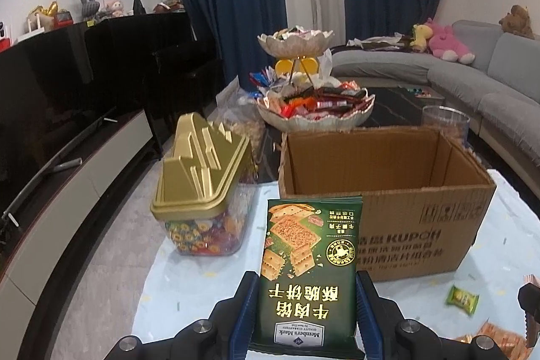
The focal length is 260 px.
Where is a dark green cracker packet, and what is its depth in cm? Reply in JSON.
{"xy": [310, 270], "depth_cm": 11.5}
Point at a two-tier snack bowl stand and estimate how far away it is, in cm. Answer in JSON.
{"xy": [308, 102], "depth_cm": 53.9}
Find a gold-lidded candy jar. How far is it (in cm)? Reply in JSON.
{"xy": [203, 190], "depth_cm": 32.4}
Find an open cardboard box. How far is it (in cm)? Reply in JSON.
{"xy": [387, 212], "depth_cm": 23.9}
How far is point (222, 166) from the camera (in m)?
0.36
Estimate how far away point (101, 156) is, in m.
1.00
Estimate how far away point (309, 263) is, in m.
0.12
